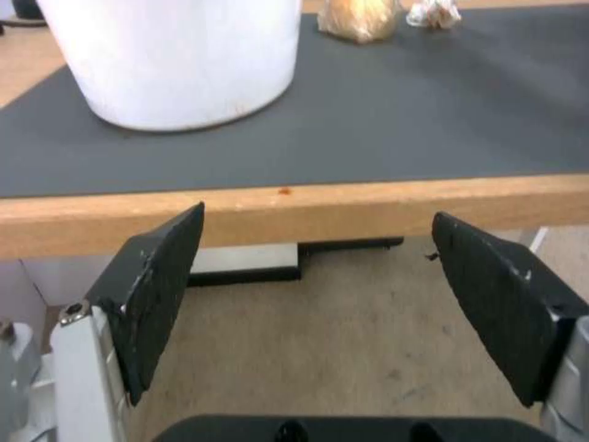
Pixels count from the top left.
Input: The spot at pixel x=219, y=376 or the spot at pixel x=124, y=27: which one is farther away from the camera?
Output: The spot at pixel x=219, y=376.
Input: What's the camera's distance to the spot at pixel x=371, y=25 (millimetres)?
Output: About 342 millimeters.
Input: Is the separation between the spot at pixel x=170, y=411 and the camera under 1400 millimeters?
Output: Yes.
